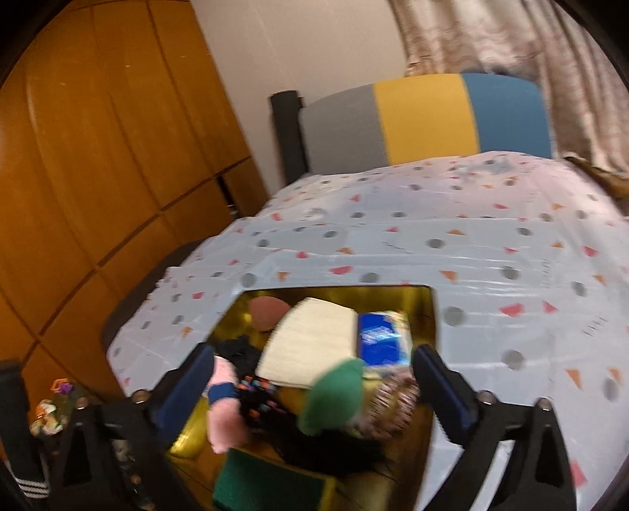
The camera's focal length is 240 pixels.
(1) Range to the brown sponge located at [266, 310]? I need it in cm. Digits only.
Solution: 31.2
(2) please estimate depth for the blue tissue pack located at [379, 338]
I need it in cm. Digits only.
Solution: 23.5
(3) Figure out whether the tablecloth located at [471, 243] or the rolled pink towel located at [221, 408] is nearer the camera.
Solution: rolled pink towel
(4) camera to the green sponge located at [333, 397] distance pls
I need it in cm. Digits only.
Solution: 15.1
